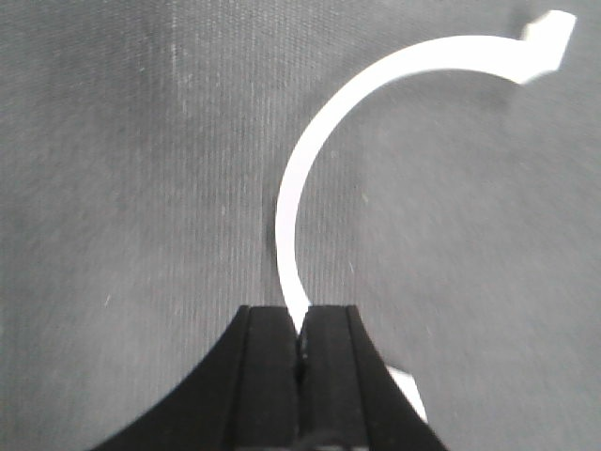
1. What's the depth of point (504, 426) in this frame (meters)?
~0.231 meters
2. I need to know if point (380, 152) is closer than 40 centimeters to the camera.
Yep
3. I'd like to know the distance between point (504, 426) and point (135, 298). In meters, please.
~0.190 meters
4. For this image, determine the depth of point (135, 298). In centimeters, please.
~20.8 centimeters
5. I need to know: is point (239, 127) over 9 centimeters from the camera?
Yep
